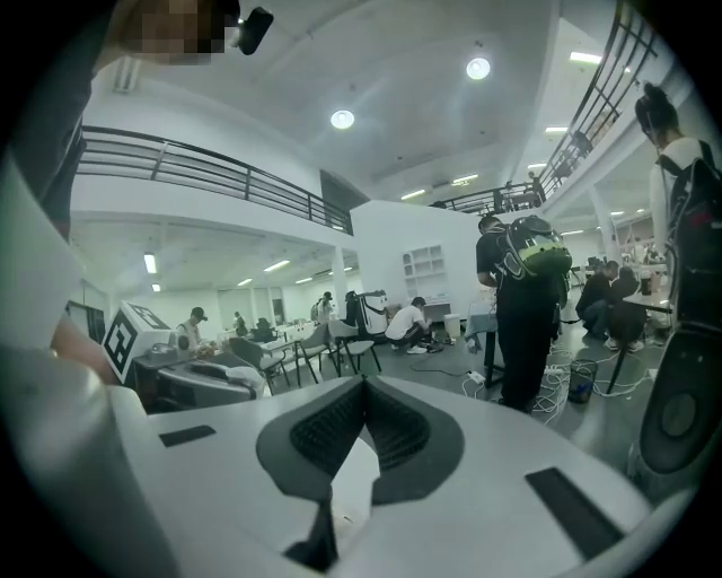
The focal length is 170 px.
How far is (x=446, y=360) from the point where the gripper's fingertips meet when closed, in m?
2.919

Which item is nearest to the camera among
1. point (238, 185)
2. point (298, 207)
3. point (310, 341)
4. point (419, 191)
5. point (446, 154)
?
point (310, 341)

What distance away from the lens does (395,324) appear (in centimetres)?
310.8

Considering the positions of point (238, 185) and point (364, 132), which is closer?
point (238, 185)

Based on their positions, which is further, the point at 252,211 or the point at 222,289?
the point at 222,289

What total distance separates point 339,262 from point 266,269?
2972mm

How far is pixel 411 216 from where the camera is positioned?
15.575 ft

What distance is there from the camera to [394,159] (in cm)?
655.2

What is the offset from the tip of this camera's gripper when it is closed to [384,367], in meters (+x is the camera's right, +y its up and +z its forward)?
(0.384, -1.252, 2.644)

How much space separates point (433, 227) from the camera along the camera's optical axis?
14.745ft

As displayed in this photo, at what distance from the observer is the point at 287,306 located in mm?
8957

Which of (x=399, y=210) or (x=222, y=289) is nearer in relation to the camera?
(x=399, y=210)

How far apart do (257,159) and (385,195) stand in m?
7.375

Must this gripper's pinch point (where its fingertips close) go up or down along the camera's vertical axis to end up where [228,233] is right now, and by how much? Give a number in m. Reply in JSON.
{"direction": "up", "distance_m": 1.309}

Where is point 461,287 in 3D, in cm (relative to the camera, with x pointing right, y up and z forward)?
(270.0, 9.5, 422.9)

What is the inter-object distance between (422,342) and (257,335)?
618.5cm

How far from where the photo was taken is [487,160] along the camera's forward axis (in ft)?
20.566

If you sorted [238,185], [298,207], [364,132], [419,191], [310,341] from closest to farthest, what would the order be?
1. [310,341]
2. [238,185]
3. [298,207]
4. [364,132]
5. [419,191]

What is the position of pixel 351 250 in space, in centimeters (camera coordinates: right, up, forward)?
(-34.9, 134.8, 553.7)

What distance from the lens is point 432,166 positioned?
714.4cm

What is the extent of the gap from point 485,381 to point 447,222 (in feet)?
13.666

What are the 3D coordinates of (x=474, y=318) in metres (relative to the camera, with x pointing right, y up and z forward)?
(1.021, -0.255, 1.379)

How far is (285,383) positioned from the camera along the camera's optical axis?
104.91 inches

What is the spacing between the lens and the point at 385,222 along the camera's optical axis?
16.800 feet

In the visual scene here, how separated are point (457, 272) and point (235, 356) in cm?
488.7

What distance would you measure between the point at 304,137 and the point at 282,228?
381.9cm

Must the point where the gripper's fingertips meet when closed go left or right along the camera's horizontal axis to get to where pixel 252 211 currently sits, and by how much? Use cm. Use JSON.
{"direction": "left", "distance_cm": 216.0}
